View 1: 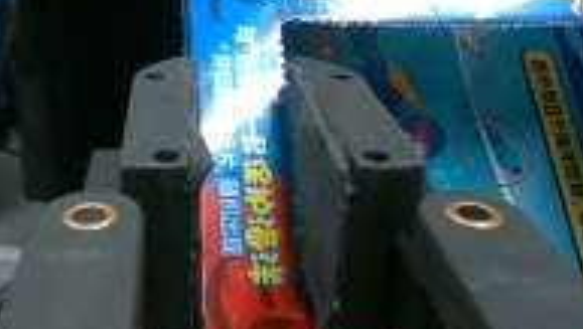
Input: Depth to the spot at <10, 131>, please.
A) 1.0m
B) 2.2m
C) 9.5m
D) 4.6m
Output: B) 2.2m
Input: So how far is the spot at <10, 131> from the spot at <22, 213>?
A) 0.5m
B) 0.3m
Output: B) 0.3m
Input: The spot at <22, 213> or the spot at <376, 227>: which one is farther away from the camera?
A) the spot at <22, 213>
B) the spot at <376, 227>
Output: A) the spot at <22, 213>
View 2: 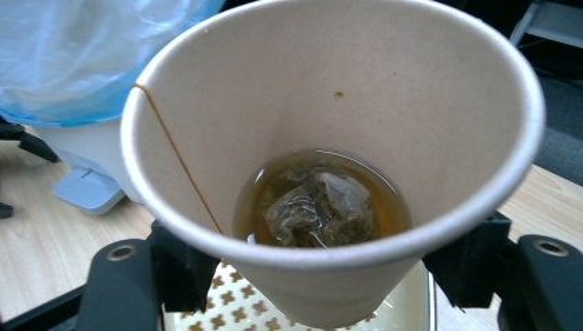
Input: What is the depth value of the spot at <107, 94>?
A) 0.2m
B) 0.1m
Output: A) 0.2m
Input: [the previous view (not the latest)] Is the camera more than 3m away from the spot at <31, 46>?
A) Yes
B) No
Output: B) No
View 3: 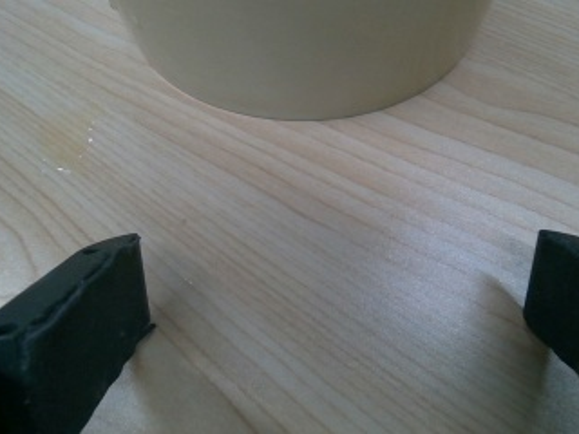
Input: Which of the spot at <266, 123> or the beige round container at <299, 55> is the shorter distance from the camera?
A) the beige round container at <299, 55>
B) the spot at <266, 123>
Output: A) the beige round container at <299, 55>
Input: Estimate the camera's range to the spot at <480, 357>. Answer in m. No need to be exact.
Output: 0.1m
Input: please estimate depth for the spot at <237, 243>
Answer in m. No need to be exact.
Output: 0.1m
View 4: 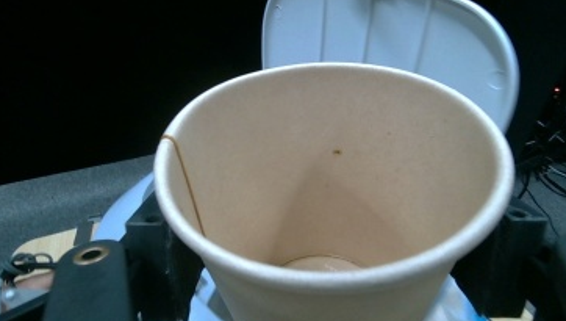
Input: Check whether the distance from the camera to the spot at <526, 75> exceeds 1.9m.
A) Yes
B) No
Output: B) No
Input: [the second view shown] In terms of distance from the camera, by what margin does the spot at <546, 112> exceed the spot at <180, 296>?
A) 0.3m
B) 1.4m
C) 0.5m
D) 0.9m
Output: B) 1.4m
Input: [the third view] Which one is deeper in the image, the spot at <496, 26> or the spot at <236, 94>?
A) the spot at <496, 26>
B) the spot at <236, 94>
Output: A) the spot at <496, 26>
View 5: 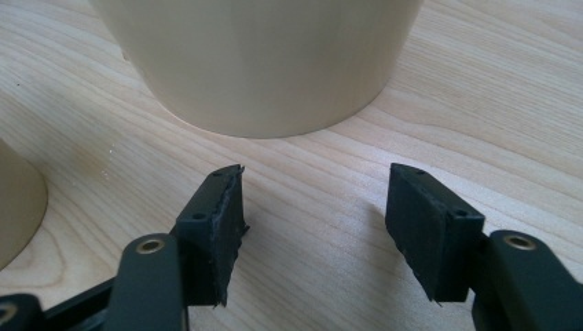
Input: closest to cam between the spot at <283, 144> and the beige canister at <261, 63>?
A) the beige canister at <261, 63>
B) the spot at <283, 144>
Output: A) the beige canister at <261, 63>
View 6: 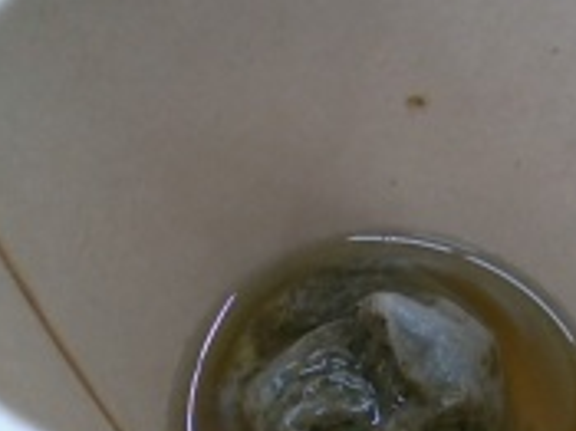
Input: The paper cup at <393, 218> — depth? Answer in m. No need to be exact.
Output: 0.1m
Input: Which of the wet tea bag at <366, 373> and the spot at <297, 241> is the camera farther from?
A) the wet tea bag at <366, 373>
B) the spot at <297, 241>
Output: B) the spot at <297, 241>
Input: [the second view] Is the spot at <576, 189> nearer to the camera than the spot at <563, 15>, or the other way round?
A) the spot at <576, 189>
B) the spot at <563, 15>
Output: A) the spot at <576, 189>
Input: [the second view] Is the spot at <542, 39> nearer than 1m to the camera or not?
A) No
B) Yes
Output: A) No
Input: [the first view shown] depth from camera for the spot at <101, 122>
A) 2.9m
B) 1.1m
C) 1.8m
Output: C) 1.8m
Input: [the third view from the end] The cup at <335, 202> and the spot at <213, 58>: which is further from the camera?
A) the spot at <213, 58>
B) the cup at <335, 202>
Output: A) the spot at <213, 58>
